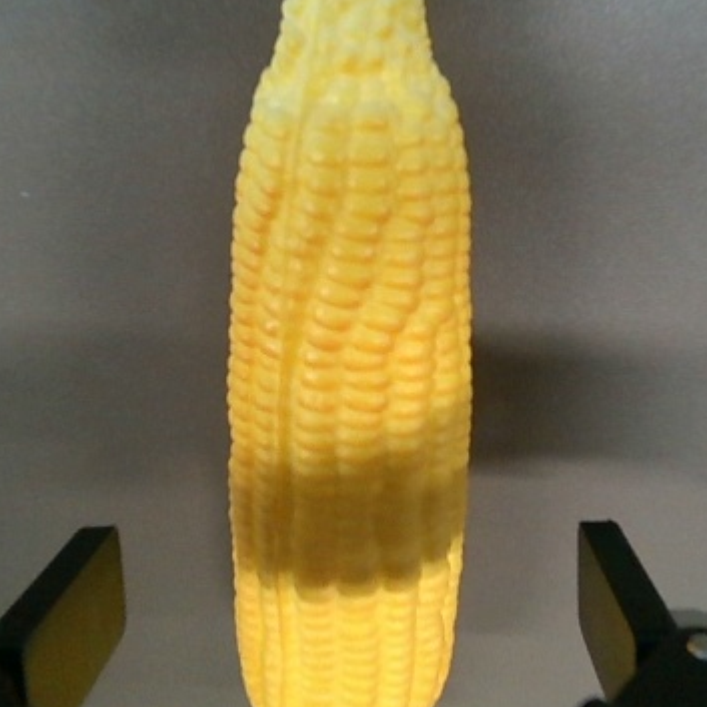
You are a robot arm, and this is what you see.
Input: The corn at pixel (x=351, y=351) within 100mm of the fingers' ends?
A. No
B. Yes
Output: B. Yes
